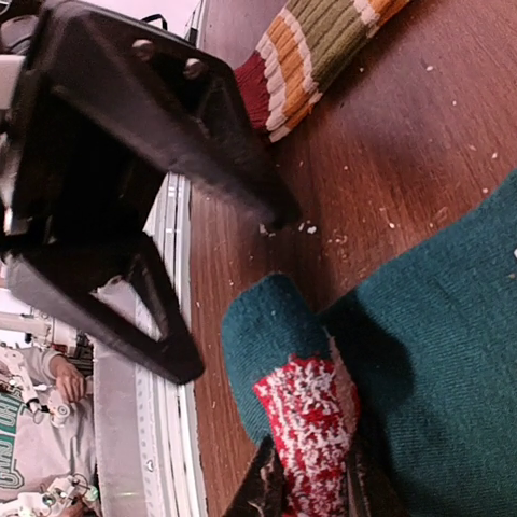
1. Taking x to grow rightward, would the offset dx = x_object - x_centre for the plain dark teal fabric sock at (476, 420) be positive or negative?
positive
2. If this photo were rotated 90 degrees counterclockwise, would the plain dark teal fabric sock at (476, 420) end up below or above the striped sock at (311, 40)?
above
